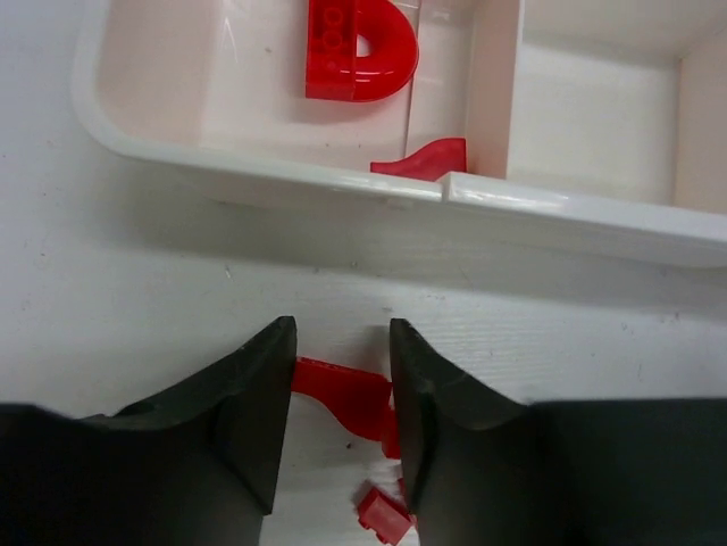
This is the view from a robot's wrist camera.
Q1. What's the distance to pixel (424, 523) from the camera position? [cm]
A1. 8.2 centimetres.

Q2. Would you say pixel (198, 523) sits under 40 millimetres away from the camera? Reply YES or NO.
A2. NO.

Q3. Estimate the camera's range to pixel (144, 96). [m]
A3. 0.115 metres.

